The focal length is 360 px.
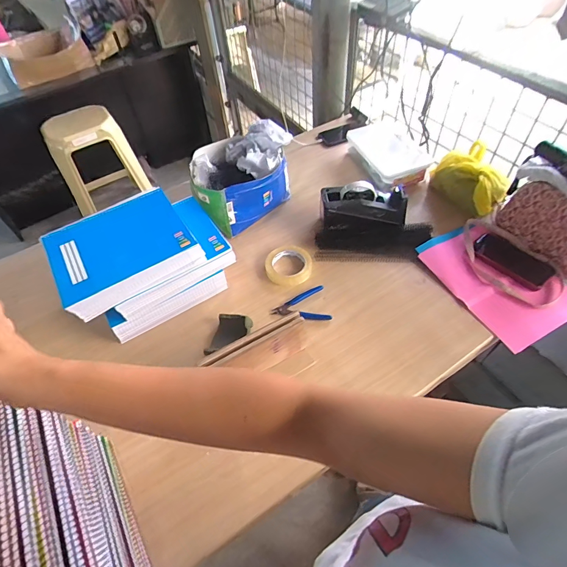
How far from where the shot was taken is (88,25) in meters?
2.09

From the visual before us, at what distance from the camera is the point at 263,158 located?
865mm

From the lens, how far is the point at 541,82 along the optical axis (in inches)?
29.98

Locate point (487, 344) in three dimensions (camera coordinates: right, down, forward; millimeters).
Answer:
(420, 125, 748)

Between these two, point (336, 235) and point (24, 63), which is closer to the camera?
point (336, 235)

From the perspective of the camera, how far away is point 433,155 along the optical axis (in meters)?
1.05

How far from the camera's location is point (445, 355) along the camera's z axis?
774 millimetres

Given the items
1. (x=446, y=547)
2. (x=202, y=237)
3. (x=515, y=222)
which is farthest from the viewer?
(x=515, y=222)

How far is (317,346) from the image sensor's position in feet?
2.38

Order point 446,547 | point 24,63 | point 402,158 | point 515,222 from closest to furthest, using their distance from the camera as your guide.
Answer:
point 446,547
point 515,222
point 402,158
point 24,63

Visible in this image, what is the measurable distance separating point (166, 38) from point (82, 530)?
2.51 m

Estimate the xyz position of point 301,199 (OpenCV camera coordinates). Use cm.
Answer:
(5.1, -23.7, 102.1)

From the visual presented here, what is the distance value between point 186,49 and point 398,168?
7.005 feet

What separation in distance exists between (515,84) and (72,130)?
6.741 feet

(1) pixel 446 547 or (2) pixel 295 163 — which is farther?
(2) pixel 295 163

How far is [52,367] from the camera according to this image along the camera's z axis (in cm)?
27.9

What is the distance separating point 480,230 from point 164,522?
91.2cm

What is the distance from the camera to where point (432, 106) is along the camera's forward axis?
3.291ft

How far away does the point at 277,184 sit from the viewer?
36.34 inches

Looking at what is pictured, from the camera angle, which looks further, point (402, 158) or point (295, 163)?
point (295, 163)

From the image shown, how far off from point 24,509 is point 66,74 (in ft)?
7.87

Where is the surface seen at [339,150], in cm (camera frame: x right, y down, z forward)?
(18.3, -43.2, 117.7)

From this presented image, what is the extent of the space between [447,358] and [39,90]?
8.132ft
